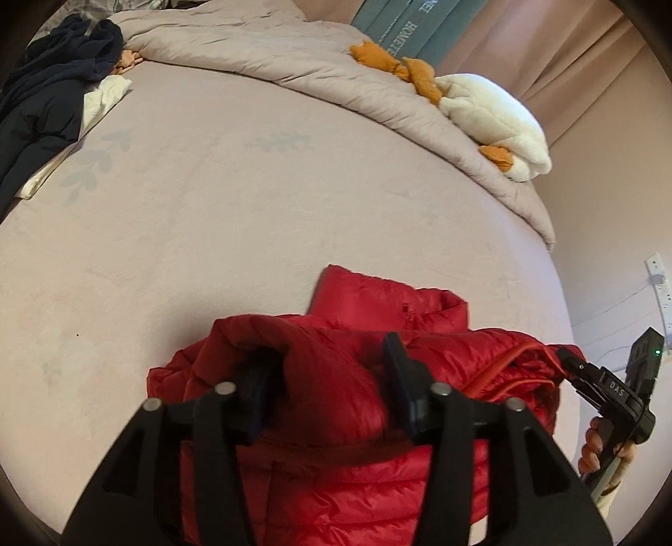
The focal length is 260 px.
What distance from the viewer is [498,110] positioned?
532 millimetres

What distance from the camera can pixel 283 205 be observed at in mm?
298

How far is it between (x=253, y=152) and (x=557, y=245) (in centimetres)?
144.3

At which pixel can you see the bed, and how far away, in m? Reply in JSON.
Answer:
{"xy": [252, 218], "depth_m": 0.272}

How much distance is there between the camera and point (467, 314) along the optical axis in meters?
0.287

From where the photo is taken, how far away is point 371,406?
0.271 ft

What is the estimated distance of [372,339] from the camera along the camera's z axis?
12.1 centimetres

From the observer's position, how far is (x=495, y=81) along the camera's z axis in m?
0.829

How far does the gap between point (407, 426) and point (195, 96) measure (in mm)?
529

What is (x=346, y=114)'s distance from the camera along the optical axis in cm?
48.0

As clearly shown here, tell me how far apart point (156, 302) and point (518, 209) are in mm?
911

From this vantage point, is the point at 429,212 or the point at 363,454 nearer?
the point at 363,454

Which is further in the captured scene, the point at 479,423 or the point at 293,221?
the point at 293,221

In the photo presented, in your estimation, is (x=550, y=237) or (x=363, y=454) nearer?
(x=363, y=454)

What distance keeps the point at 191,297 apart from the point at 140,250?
7.7 centimetres

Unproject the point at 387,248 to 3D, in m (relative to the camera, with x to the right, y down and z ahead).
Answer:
(0.068, -0.035, 0.338)

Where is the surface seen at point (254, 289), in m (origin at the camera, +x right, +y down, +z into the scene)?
(-0.079, 0.013, 0.238)

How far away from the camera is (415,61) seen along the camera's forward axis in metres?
0.643
